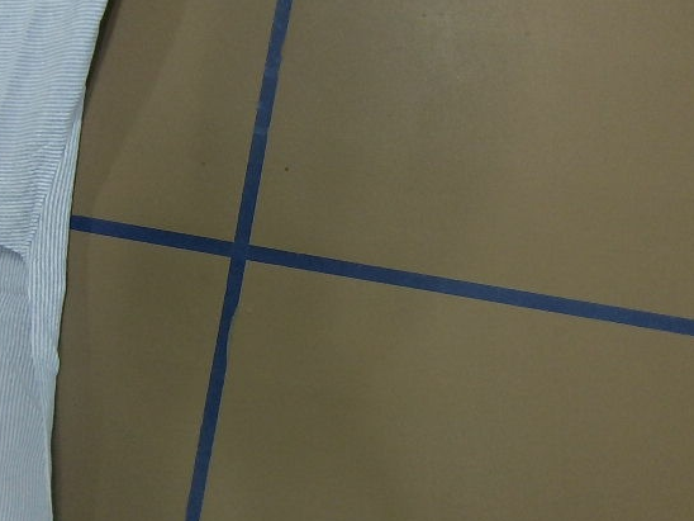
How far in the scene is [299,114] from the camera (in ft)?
1.233

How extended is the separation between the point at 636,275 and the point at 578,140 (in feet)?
0.302

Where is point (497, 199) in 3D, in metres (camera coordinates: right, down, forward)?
(0.094, -0.038, 0.373)

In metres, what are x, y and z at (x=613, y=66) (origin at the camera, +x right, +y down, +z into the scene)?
(0.166, -0.121, 0.373)

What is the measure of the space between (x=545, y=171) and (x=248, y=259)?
0.640 feet

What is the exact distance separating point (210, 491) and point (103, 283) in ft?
0.497

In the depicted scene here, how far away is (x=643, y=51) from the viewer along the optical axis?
0.373 meters

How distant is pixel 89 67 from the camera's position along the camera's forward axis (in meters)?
0.363

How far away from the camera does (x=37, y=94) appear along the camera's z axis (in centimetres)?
36.4

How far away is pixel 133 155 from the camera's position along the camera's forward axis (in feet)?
1.236

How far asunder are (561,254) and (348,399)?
0.162m

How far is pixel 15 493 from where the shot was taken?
372 millimetres

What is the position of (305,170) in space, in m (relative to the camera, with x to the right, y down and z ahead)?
(-0.026, -0.058, 0.375)

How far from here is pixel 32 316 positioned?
0.355 m

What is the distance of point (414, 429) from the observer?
0.371 metres

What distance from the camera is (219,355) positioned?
37.4 cm

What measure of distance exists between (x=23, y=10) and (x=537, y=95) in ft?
1.086

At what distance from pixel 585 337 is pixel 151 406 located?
280mm
